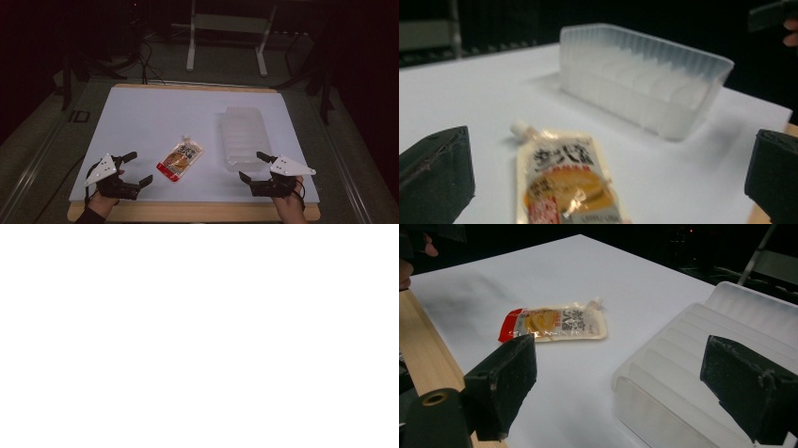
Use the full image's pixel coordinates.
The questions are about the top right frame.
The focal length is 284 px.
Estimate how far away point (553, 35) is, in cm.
162.7
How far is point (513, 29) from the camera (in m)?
2.30
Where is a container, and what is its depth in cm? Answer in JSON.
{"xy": [646, 76], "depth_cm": 38.7}
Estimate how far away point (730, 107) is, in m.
0.50
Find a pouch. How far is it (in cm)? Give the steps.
Position in the image: (567, 198)
Endpoints: (516, 196), (615, 195)
Size in pixels = sqrt((615 - 516)**2 + (196 - 195)**2) = 99 px
Actual size ~ 8.7 cm
Distance from the camera = focal length * actual size / size in pixels = 284 * 8.7 / 99 = 25.0 cm
